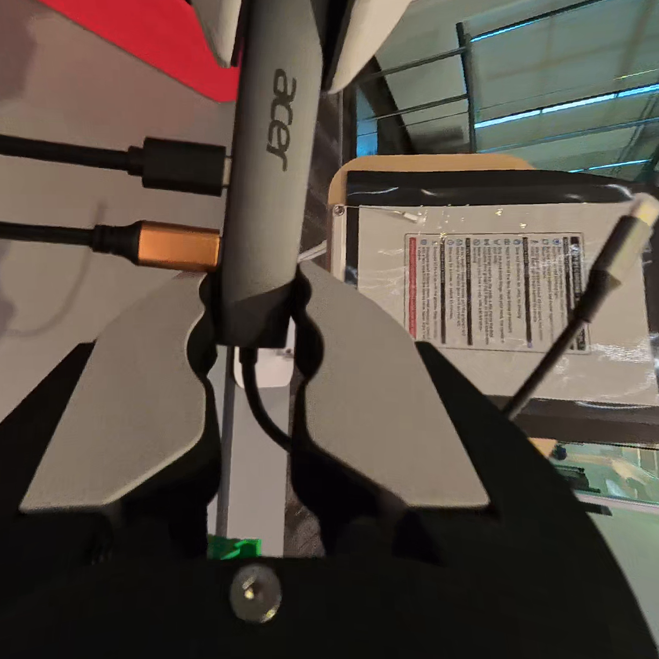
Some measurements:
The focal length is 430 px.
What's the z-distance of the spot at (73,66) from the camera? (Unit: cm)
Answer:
around 30.7 centimetres
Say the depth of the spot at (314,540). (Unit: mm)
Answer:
around 2595 millimetres
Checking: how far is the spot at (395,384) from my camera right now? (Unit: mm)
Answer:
around 88 millimetres
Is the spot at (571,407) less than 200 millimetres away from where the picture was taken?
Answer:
nope
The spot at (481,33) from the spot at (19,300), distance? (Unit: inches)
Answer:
around 183.8 inches
